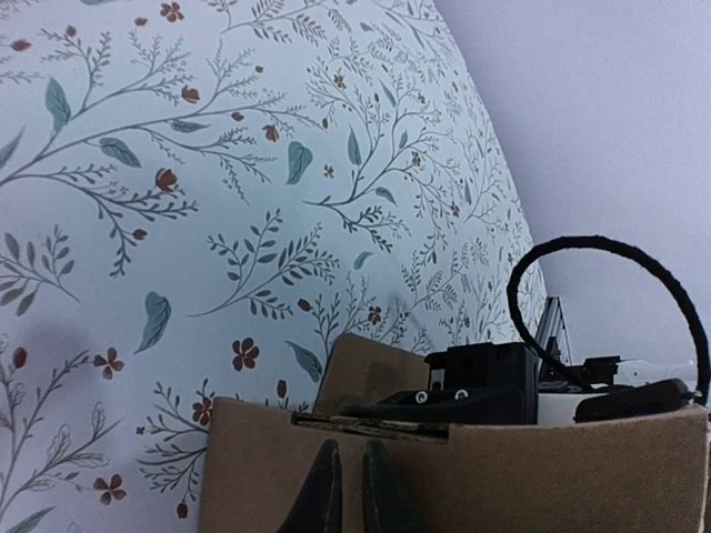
Comparing point x=333, y=495 and point x=621, y=72, the smaller distance from the camera belongs to point x=333, y=495.
Point x=618, y=16 has a depth from the camera of 410 millimeters.
When point x=472, y=289 and point x=333, y=109 are compared by distance to the camera, the closer is point x=333, y=109.
Looking through the camera, point x=434, y=177 is about 365 millimeters away.
Along the camera's viewing axis, point x=552, y=441 is 66 millimeters out.
